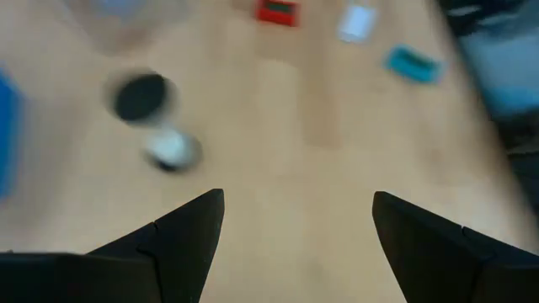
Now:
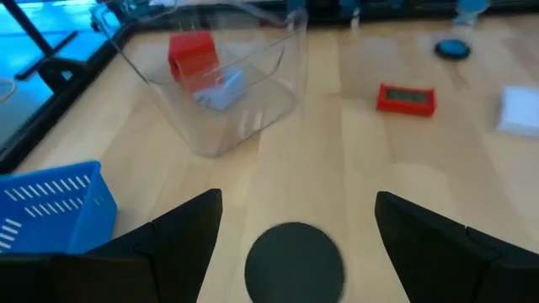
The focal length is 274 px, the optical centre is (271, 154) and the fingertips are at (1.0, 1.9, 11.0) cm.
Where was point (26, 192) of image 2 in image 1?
out of view
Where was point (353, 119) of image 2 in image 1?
[236, 27]
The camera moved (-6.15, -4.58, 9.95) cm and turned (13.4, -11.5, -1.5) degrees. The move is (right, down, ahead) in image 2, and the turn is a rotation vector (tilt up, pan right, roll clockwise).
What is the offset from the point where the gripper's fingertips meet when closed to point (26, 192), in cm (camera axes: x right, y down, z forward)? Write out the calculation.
Same point in image 1: out of view, so can't triangulate
Estimated depth ~ 24.5 cm
Right of the camera ~ -22.3 cm
Down from the camera ~ 3.4 cm
From the fingertips = (right, down, depth) - fingertips = (-22.3, 3.4, 24.5) - (1.0, 1.9, 11.0) = (-23.3, 1.5, 13.5) cm
Between the fingers? no
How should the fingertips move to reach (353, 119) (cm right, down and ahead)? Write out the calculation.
Same point in image 1: (236, 27)
Lens distortion: small
Without the rotation = (236, 27) rotated by (-13.4, 11.5, 1.5) degrees = (294, 99)
Parallax in x = 294 - 353 = -59 px
Pixels from centre = 294 - 271 = 23 px
Depth = (focal length * move right - pixels from centre * move ahead) / parallax = (274 * (-6.15) - 23 * 9.95) / (-59) = (-1685.1 - 228.85) / (-59) = -1913.95 / (-59) = 32.4 cm
Right of the camera = (x - centre x) * depth / focal length = (353 - 271) * 32.4 / 274 = 9.7 cm
Down from the camera = (y - centre y) * depth / focal length = (119 - 154) * 32.4 / 274 = -4.1 cm
From the fingertips = (right, down, depth) - fingertips = (9.7, -4.1, 32.4) - (1.0, 1.9, 11.0) = (8.7, -6.0, 21.4) cm
Between the fingers? no
